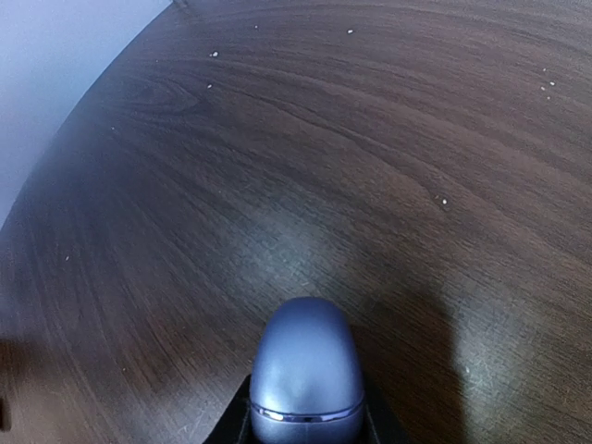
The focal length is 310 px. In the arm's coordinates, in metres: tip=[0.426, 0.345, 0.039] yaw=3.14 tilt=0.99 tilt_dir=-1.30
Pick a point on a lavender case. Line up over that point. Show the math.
Lavender case: pixel (305, 365)
Going straight down, the gripper lands at: (305, 387)
Error right in the picture ≈ 0.010 m
Error up in the picture ≈ 0.006 m
Picture right, in the arm's axes = (cos(yaw), sin(yaw)) = (cos(3.14), sin(3.14)) = (-1.000, 0.002)
Picture up, in the arm's axes = (-sin(yaw), cos(yaw)) = (-0.002, -1.000)
Move = error right · picture right + error up · picture up = 0.010 · (-1.000, 0.002) + 0.006 · (-0.002, -1.000) = (-0.010, -0.006) m
Target = tip + move = (0.426, 0.345) + (-0.010, -0.006) = (0.416, 0.339) m
Distance to move = √((-0.010)² + (-0.006)²) = 0.012 m
Lined up already (within 0.02 m)? 0.012 < 0.02, so yes
